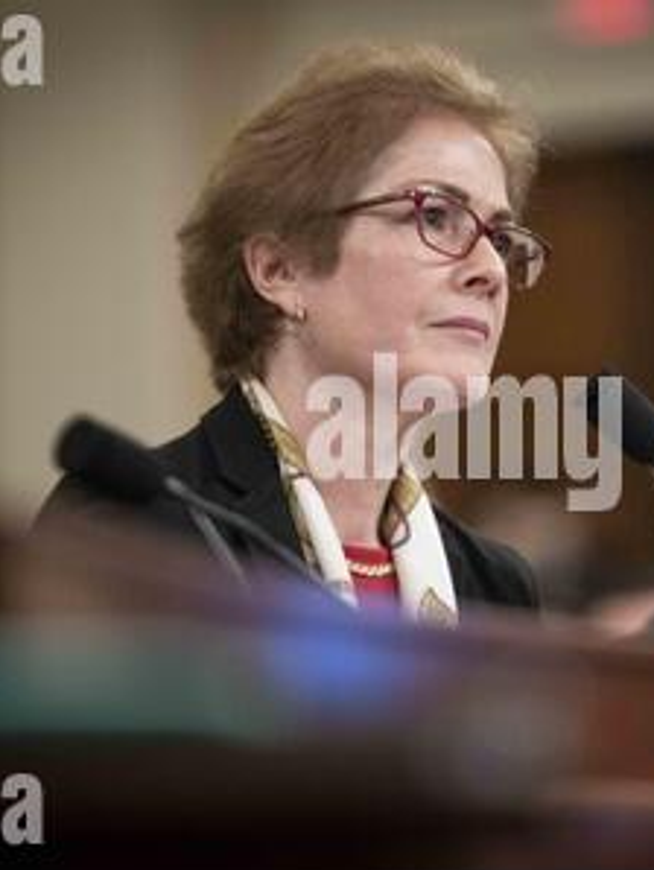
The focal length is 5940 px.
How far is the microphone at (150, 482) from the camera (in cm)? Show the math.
Opposite edges: (55, 435), (328, 587)
Actual size across the line of sight ≈ 17.7 cm
Apparent size = √((328 - 55)² + (587 - 435)²) = 312 px
Distance = focal length × actual size / apparent size = 5940 × 17.7 / 312 = 337.0 cm
